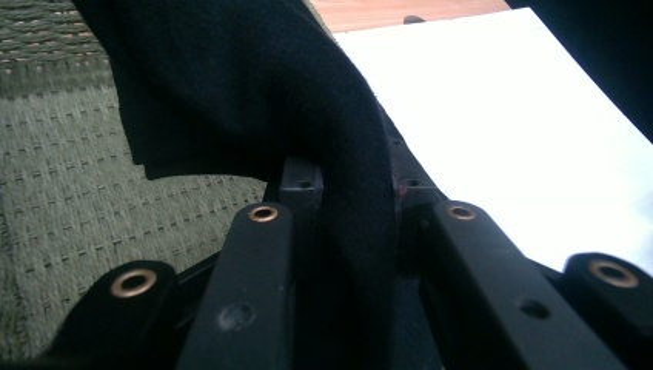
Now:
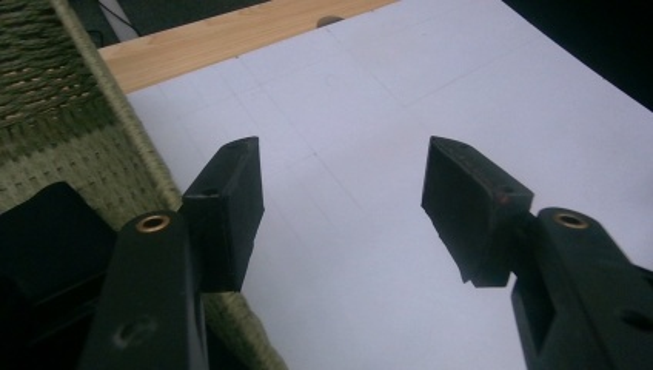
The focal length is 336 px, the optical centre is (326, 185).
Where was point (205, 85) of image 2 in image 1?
hidden
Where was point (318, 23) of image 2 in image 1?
[403, 20]
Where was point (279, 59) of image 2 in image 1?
[379, 42]
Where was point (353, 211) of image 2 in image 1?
[431, 170]
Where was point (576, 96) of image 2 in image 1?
[601, 124]
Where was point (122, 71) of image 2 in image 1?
hidden
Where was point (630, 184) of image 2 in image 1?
[632, 198]
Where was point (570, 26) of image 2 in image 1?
[603, 69]
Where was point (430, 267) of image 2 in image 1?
hidden
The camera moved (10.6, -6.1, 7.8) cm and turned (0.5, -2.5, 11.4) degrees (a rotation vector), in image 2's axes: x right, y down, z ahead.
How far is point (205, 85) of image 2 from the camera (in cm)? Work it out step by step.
Same point in image 1: hidden, so can't triangulate
Depth ≈ 34.2 cm
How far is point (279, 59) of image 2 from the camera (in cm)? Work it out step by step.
Same point in image 1: (379, 42)
Lens distortion: small
Without the rotation = (379, 42) rotated by (-0.5, 2.5, -11.4) degrees = (365, 35)
Parallax in x = 365 - 279 = 86 px
Pixels from centre = 365 - 326 = 39 px
Depth = (focal length × move right - pixels from centre × move ahead) / parallax = (336 × 10.6 - 39 × 7.8) / 86 = (3561.6 - 304.2) / 86 = 3257.4 / 86 = 37.9 cm
